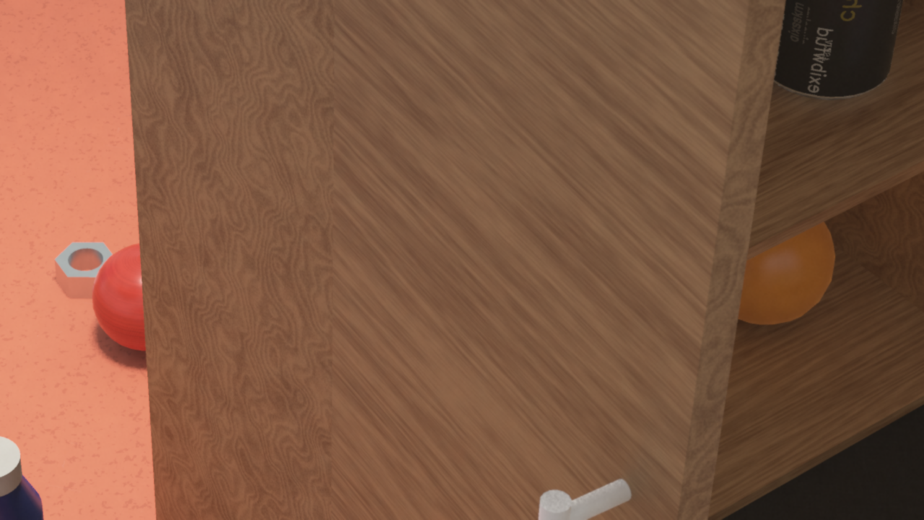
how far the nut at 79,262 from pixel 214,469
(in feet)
0.9 ft
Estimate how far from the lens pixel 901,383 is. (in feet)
4.6 ft
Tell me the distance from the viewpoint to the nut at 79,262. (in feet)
4.8 ft
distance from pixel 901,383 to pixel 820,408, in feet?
0.2 ft
